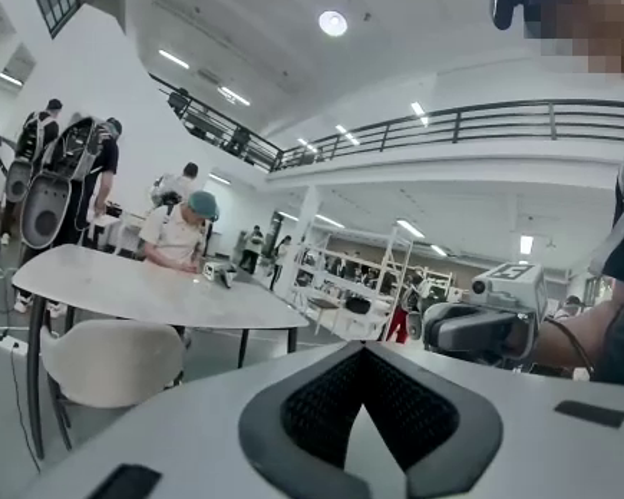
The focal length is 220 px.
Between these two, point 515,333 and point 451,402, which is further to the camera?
point 515,333

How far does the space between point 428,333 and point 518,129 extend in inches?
122.84

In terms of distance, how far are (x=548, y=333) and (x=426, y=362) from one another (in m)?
0.283

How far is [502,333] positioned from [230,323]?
32.59 inches

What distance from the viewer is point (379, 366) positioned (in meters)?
0.087

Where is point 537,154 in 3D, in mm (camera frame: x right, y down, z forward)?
(2141, -925, 1266)

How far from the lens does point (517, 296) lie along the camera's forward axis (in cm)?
18.0

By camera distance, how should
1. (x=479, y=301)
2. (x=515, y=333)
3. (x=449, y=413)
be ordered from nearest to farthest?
(x=449, y=413) < (x=515, y=333) < (x=479, y=301)

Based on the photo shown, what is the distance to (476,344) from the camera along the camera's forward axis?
0.514ft

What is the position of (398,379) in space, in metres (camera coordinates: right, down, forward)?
(0.031, 0.052, 0.074)

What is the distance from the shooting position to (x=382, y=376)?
0.277 ft

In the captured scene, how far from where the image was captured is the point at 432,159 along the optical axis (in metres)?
2.248

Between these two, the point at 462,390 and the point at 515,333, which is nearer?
the point at 462,390

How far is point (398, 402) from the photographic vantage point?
0.240ft

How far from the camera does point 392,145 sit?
10.123 feet

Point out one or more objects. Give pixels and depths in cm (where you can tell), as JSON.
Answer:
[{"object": "person", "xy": [181, 231], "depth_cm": 143.9}, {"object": "chair", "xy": [118, 362]}]

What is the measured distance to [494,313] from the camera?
0.174 m

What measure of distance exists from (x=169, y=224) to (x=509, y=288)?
173.5cm
